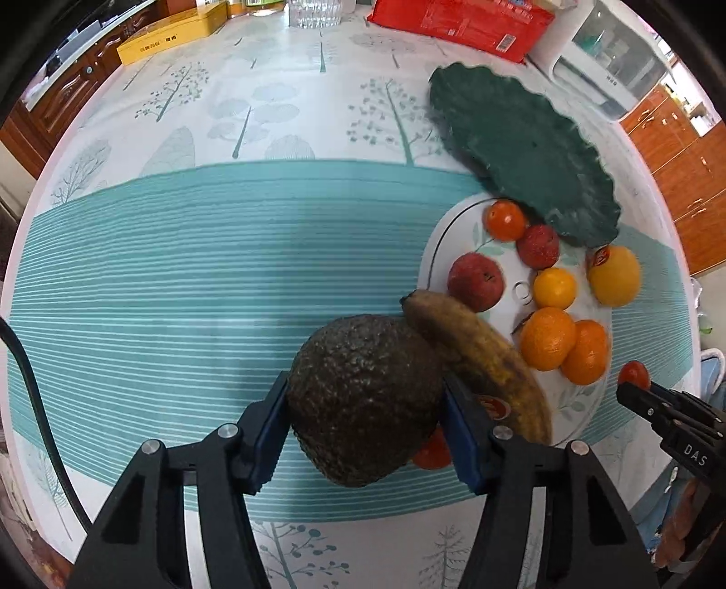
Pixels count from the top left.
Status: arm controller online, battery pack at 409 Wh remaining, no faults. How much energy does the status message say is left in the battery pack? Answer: The battery pack has 409 Wh remaining.
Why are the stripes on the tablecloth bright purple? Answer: The striped part of the tablecloth is teal, not purple.
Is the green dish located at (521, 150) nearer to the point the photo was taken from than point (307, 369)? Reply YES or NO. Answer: NO
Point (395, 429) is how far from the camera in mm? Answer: 84 mm
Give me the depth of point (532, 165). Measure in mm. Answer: 201 mm
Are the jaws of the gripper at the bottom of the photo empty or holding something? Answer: Holding something
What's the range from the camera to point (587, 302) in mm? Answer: 183 mm
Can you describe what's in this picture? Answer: A black gripper holds a dark, rough, round object above a table with a patterned cloth, a plate of fruit and a dark green scalloped dish, while another gripper at the right holds a small red item.
